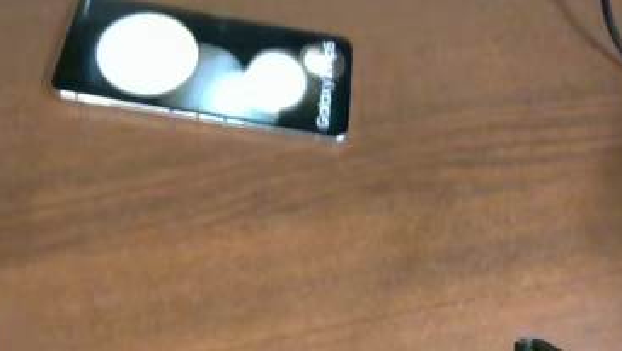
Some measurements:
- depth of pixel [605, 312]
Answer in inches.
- About 11.8 in
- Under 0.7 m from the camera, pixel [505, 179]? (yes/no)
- Yes
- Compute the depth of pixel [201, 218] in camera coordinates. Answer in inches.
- About 11.0 in
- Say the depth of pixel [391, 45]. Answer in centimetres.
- About 35.3 cm
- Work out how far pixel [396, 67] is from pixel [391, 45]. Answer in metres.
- About 0.017 m
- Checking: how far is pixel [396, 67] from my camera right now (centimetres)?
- About 34.5 cm
